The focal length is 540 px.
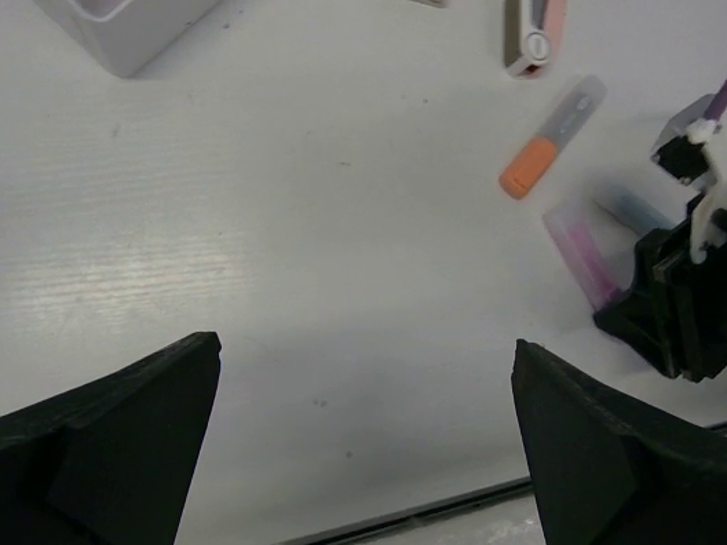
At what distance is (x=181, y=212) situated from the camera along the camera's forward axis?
13.48 inches

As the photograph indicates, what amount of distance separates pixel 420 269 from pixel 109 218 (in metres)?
0.201

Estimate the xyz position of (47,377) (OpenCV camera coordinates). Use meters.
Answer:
(-0.184, 0.061, 0.318)

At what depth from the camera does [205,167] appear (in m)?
0.348

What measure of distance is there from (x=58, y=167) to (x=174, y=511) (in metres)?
0.276

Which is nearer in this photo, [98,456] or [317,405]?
[98,456]

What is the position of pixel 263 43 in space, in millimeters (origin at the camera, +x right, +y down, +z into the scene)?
(-66, -151, 363)

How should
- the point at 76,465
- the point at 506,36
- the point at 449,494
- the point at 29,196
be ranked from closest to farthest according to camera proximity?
the point at 76,465, the point at 29,196, the point at 449,494, the point at 506,36

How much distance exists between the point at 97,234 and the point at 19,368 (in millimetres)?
88

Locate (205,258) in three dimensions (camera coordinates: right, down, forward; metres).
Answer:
(-0.099, -0.009, 0.344)

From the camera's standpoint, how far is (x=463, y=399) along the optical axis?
1.237 feet

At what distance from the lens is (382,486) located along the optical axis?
359 mm

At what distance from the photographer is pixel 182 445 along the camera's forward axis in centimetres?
12.5

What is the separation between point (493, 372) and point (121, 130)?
293 mm

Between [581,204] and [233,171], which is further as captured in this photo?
[581,204]

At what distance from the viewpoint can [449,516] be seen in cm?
36.5

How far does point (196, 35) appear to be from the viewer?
353mm

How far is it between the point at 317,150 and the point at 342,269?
8.1 cm

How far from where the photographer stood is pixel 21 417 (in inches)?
3.46

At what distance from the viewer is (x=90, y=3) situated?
334 mm

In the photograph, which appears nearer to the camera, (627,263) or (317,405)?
(317,405)

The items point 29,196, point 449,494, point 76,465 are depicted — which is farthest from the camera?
point 449,494

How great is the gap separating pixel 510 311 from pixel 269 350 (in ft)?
0.571
